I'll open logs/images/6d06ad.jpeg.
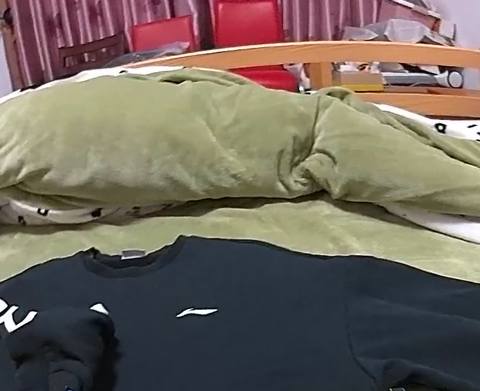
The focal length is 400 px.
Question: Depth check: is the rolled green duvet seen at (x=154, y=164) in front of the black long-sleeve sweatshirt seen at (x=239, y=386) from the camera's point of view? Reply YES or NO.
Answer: NO.

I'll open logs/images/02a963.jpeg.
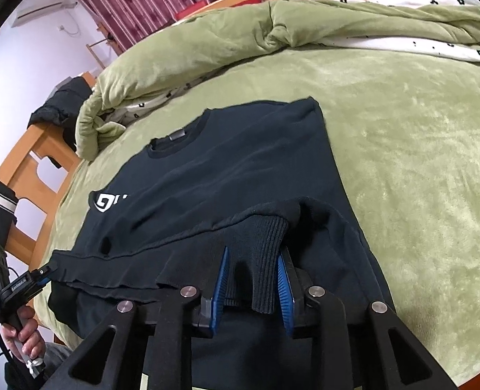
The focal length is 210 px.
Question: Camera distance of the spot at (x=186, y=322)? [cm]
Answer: Close to 6.4 cm.

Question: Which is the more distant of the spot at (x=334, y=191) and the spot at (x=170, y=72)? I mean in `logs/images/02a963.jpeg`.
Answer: The spot at (x=170, y=72) lies farther out.

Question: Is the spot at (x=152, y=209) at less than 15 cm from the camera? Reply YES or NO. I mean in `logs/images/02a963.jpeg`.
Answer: NO.

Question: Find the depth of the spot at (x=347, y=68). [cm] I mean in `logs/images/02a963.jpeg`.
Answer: Somewhere near 33.2 cm.

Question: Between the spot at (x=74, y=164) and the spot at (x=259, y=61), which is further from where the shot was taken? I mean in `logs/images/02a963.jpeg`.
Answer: That would be the spot at (x=74, y=164).

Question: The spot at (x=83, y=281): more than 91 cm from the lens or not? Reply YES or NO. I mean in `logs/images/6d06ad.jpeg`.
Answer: NO.

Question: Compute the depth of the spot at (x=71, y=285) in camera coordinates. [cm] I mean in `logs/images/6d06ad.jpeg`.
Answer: I'd estimate 53.8 cm.

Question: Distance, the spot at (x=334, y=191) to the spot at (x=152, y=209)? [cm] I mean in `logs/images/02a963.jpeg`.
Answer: About 22.4 cm apart.

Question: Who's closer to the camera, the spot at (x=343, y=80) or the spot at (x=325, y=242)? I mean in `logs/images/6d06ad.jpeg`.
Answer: the spot at (x=325, y=242)

